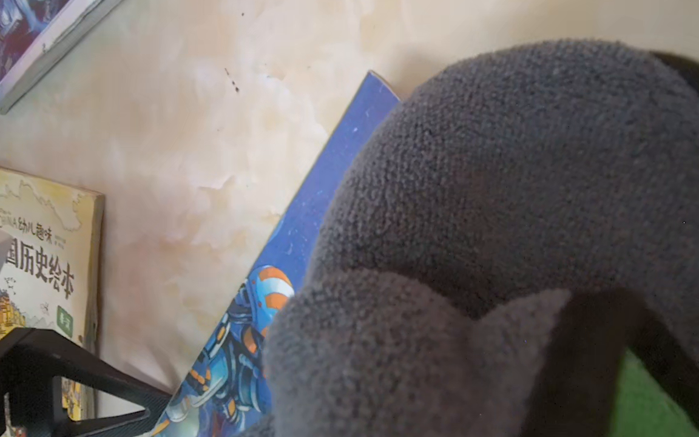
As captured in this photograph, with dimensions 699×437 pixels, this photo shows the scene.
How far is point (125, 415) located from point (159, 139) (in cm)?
13.6

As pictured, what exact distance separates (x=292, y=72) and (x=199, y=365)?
0.12 metres

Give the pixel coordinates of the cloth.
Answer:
(516, 258)

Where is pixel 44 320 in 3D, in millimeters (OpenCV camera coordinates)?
(-221, 70, 306)

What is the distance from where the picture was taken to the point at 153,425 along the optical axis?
0.704 feet

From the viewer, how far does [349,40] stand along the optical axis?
15.8cm

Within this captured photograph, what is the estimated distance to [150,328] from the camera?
0.779 feet

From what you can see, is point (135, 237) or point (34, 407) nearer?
point (34, 407)

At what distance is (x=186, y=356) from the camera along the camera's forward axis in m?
0.22

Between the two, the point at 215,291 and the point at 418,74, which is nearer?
the point at 418,74

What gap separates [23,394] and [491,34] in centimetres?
25.0

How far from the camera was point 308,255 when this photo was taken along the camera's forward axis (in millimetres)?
142

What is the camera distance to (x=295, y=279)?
0.479 ft

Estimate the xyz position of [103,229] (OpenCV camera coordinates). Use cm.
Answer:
(-15.2, 0.7, 26.2)

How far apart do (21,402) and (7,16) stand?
0.873 ft

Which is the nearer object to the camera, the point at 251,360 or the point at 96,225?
the point at 251,360

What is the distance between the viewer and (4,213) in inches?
13.16

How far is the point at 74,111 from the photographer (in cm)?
27.7
